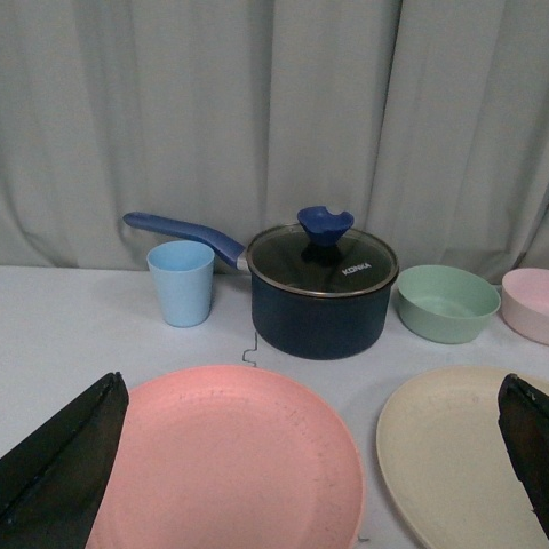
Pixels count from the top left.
which closer to hand, the blue cup located at <178, 275> or the pink plate located at <235, 458> = The pink plate.
